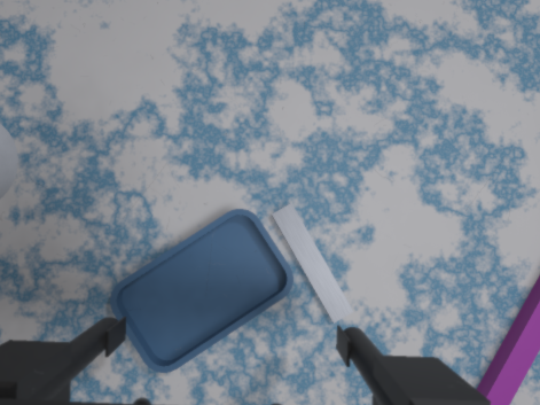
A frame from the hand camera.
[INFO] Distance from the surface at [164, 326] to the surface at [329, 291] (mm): 107
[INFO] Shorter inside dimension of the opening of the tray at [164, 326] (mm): 55
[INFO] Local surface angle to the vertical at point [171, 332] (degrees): 90
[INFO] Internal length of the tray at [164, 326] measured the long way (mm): 98
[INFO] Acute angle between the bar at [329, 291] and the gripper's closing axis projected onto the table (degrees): 58
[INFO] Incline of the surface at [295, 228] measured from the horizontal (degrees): 0
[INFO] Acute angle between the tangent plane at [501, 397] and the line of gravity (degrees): 90
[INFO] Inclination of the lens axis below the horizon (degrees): 84
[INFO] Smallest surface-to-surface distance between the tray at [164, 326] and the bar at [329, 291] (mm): 7
